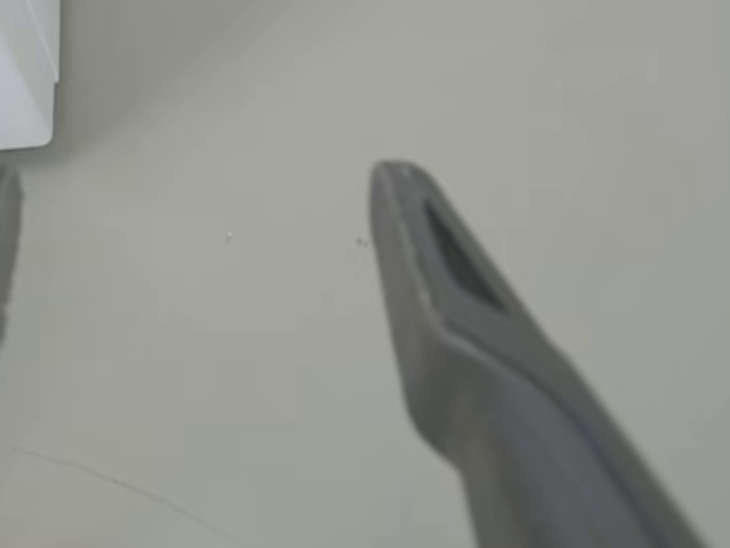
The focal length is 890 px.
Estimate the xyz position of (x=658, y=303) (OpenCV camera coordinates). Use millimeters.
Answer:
(144, 12, 490)

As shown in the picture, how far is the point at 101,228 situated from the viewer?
0.475 metres

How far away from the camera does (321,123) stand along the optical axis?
51.0 cm

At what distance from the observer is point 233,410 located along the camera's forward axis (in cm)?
45.0

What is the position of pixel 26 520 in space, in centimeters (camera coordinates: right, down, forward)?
(-16.2, 11.9, 42.2)

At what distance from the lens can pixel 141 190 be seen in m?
0.485

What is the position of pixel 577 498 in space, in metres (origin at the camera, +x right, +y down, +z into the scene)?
(0.016, 0.017, 0.078)

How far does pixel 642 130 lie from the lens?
0.524m

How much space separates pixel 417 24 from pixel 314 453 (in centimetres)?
26.0

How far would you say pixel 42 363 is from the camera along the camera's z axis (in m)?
0.447

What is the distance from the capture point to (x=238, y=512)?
434 mm

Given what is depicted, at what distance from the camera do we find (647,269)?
0.496 meters

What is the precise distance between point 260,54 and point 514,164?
159 millimetres

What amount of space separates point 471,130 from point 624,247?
10.0cm

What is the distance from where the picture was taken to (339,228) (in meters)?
0.488

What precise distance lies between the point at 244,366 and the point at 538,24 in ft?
0.888

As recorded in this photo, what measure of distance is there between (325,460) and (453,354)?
0.366 metres
